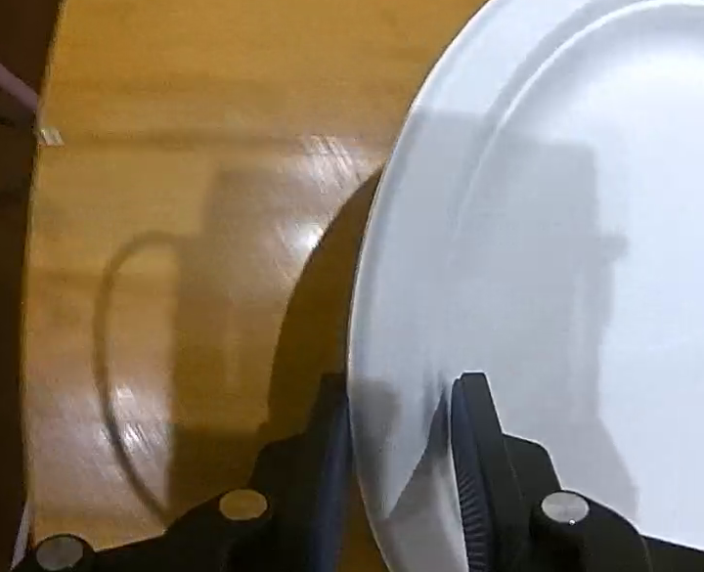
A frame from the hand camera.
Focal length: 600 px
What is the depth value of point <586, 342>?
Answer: 14 centimetres
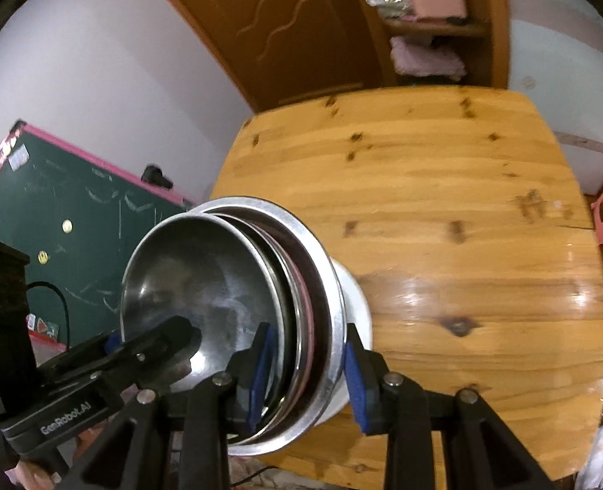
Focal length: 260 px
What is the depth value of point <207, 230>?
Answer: 13 centimetres
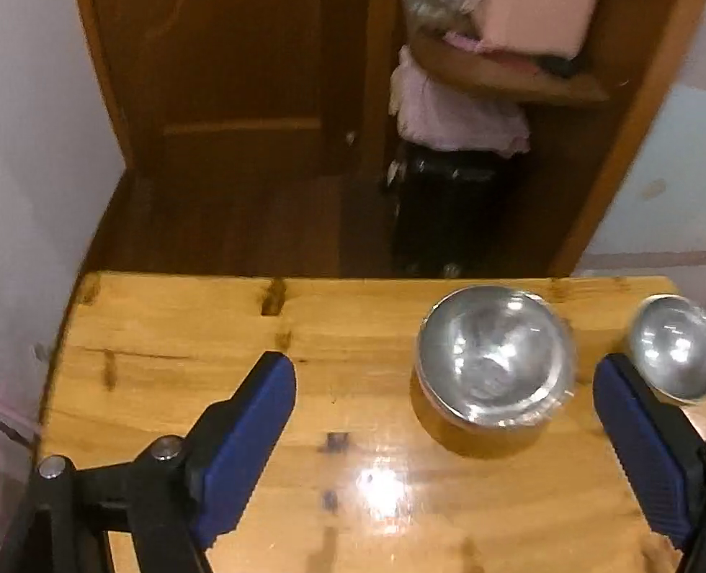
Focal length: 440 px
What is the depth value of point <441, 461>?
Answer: 33 centimetres
